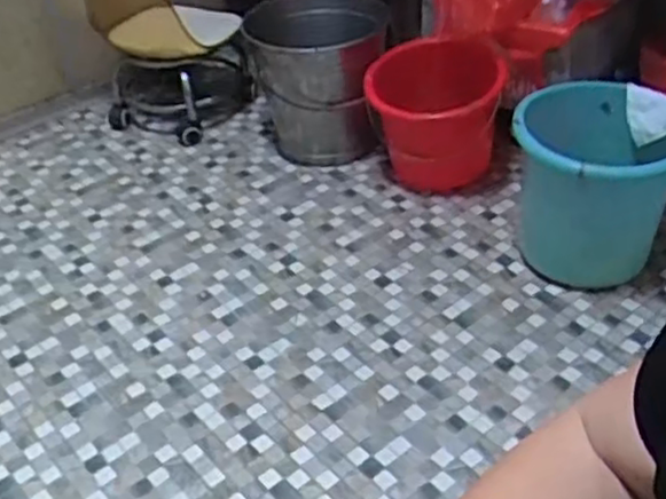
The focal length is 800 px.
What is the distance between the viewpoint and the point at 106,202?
5.731ft

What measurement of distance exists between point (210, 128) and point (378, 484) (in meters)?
1.085

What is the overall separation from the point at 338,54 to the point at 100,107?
724mm

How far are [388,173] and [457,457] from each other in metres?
0.755

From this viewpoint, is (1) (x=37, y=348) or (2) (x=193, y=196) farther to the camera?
(2) (x=193, y=196)

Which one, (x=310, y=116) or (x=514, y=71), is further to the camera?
(x=310, y=116)

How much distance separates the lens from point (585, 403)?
0.432 meters

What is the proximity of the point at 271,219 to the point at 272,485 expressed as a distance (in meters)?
0.632

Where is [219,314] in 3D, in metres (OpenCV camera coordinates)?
(-0.205, 0.117, 1.460)

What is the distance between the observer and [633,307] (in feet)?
4.588

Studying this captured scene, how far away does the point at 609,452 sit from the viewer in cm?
41.1

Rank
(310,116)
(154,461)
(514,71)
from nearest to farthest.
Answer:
(154,461) → (514,71) → (310,116)

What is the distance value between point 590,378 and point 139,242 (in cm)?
90.6

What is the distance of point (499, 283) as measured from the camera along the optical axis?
1457 millimetres

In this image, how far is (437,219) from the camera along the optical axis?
161.7 cm

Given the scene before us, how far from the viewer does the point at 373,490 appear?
3.779 ft

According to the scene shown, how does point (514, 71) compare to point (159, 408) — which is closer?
point (159, 408)

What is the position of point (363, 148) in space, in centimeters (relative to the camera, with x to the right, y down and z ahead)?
(7.0, -22.8, 180.5)

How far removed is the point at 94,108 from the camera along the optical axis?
204.5cm

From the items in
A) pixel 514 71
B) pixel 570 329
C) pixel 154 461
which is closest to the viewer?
pixel 154 461

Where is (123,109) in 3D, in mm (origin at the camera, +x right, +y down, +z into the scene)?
(-498, -334, 1925)

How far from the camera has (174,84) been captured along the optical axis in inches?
74.90

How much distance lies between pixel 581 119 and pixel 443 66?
12.62 inches
